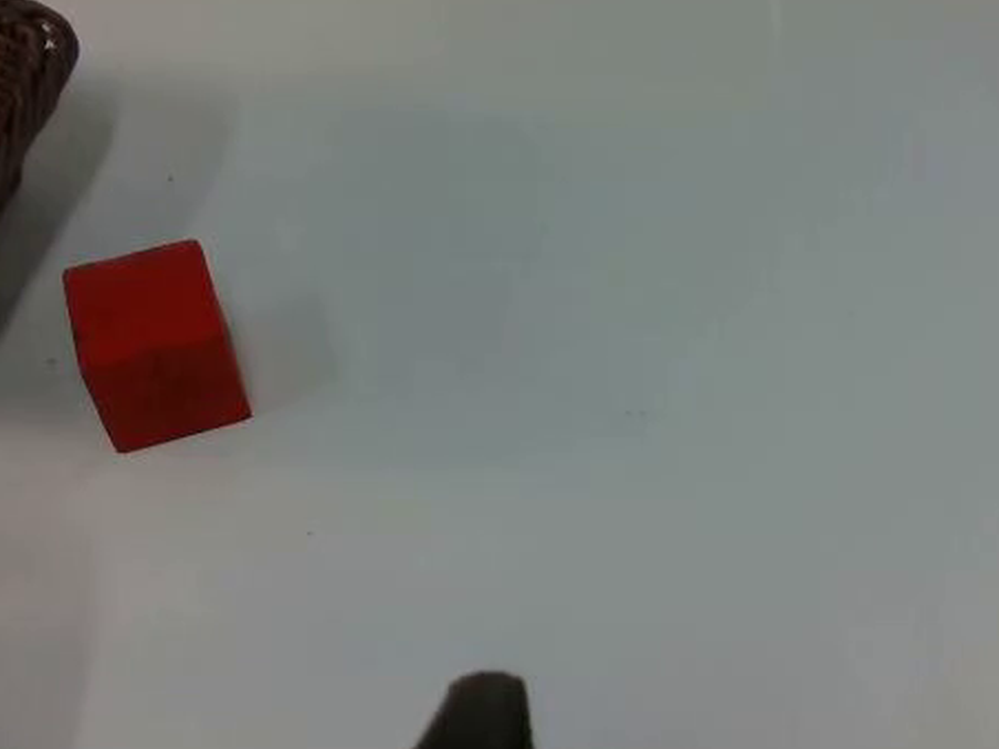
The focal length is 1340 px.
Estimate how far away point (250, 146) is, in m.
0.59
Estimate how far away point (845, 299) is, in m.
0.53
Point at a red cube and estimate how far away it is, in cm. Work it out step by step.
Position in the image: (160, 370)
Edge pixels: (128, 256), (178, 435)
Size in pixels = sqrt((178 - 128)^2 + (435 - 256)^2) = 186 px
Actual size ≈ 6.6 cm
Depth = focal length * actual size / size in pixels = 1340 * 6.6 / 186 = 47.5 cm
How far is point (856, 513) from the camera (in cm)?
46.5
